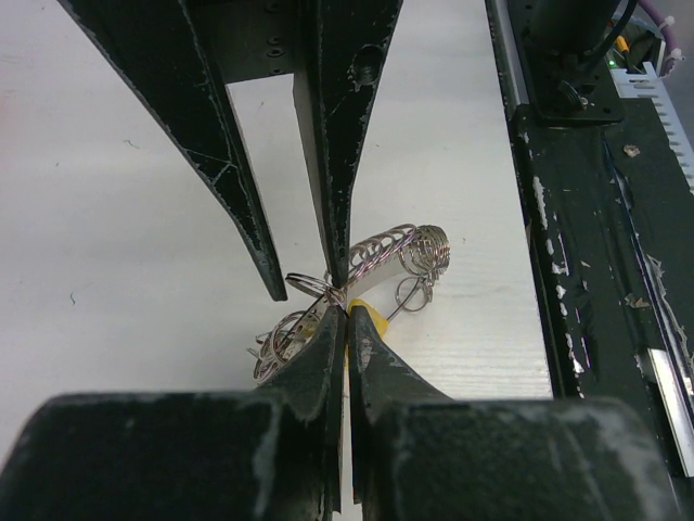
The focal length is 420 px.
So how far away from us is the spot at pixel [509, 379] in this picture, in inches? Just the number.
9.8
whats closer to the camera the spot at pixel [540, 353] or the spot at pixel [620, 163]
spot at pixel [540, 353]
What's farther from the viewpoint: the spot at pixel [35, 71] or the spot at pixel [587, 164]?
spot at pixel [35, 71]
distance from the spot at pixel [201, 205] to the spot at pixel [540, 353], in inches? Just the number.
9.9
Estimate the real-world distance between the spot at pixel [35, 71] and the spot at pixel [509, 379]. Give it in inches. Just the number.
18.8
